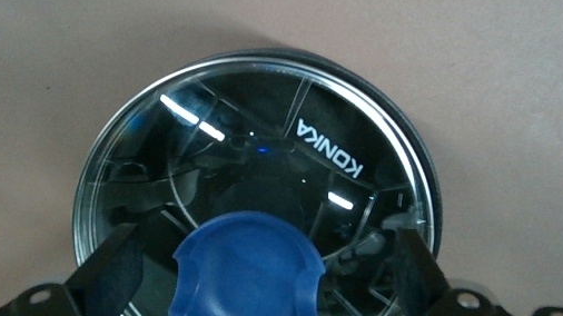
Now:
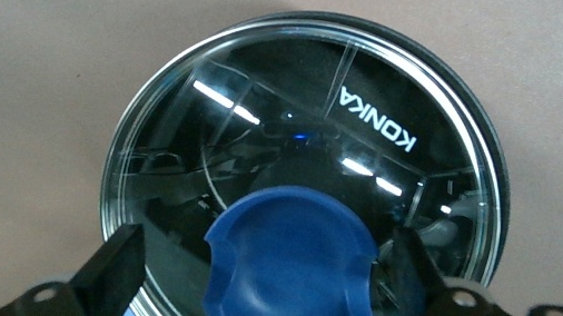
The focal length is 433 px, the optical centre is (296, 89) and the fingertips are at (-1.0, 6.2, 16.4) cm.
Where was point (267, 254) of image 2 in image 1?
[229, 270]
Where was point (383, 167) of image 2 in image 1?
[336, 183]
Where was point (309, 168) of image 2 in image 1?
[269, 183]
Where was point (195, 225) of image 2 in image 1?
[158, 233]
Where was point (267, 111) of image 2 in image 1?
[231, 127]
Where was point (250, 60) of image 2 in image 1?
[218, 81]
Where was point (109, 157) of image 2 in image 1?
[83, 174]
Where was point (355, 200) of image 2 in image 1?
[310, 213]
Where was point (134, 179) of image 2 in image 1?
[102, 188]
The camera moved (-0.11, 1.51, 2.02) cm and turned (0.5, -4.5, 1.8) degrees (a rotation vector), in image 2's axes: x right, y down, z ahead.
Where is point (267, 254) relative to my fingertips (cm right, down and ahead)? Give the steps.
In image 1: (229, 270)
Lens distortion: small
Corrected for the turn = (229, 270) rotated by (-0.5, 4.5, -1.8) degrees = (269, 274)
Parallax in y = 274 - 254 = 20 px
Pixels from centre = 274 - 89 = 185 px
Depth = (focal length × move down - pixels from centre × move ahead) / parallax = (433 × 1.51 - 185 × 2.02) / 20 = (653.83 - 373.7) / 20 = 280.13 / 20 = 14.0 cm
Right of the camera = (x - centre x) × depth / focal length = (267 - 296) × 14.0 / 433 = -0.9 cm
Down from the camera = (y - centre y) × depth / focal length = (254 - 89) × 14.0 / 433 = 5.3 cm
Offset = (right, down, depth) - fingertips = (-0.9, 5.3, 14.0) - (-1.0, 6.2, 16.4) = (0.1, -0.9, -2.4) cm
Is that point where the fingertips would close? maybe
